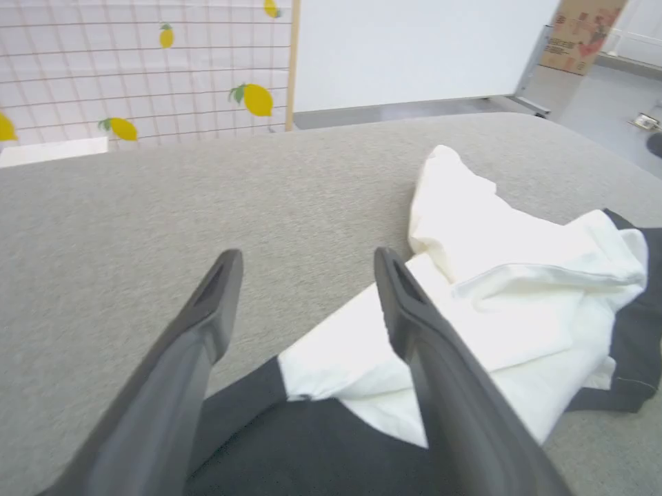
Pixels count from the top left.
distant one of the garment at <511, 275>, point <221, 173> ... point <221, 173>
distance from camera to point <367, 94> (centimetres) ... 117.3
point <37, 186> observed depth (centimetres) ... 26.0
additional distance point <345, 76> beyond point <19, 256> (centimetres) ... 88.5
true distance point <345, 76> to the garment at <511, 275> (centimetres) ... 104.5
sensor-to-point <625, 47> distance (centimetres) ... 299.4
